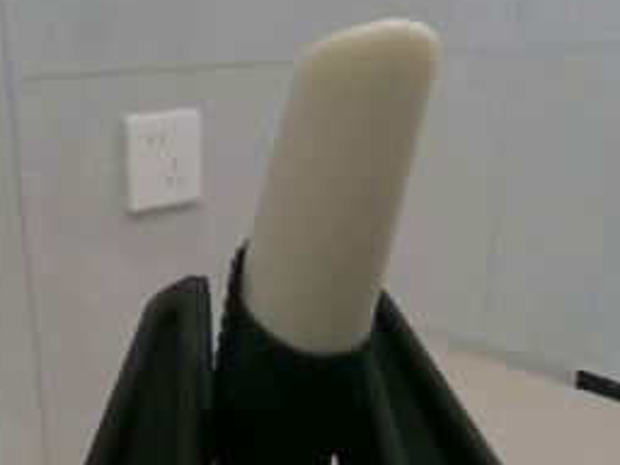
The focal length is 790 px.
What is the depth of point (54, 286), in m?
0.702
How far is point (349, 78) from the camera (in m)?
0.081
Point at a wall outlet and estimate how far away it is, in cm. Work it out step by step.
Pixel: (158, 134)
Edge pixels: (161, 113), (166, 205)
Size in the image = sqrt((166 - 161)**2 + (205 - 113)**2) = 92 px
Actual size ~ 8.5 cm
Distance = focal length * actual size / size in the image = 790 * 8.5 / 92 = 73.0 cm
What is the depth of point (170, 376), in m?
0.102
